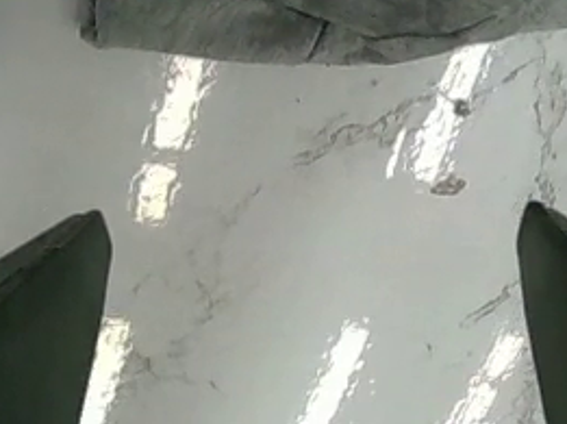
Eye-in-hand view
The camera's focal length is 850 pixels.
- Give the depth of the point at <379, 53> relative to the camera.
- 0.190 meters, roughly.
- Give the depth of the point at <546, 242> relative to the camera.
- 0.130 meters, roughly.
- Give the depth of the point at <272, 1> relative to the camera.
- 0.183 meters, roughly.
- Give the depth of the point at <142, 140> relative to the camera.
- 0.205 meters, roughly.
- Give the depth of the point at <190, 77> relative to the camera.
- 0.199 meters, roughly.
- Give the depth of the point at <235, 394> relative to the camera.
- 0.262 meters, roughly.
